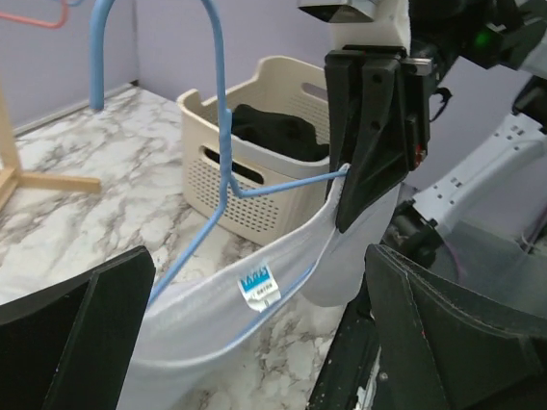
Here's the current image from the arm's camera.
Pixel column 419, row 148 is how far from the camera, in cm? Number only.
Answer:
29.7
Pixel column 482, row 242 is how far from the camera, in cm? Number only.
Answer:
77.2
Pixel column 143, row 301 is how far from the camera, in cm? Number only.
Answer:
13.8
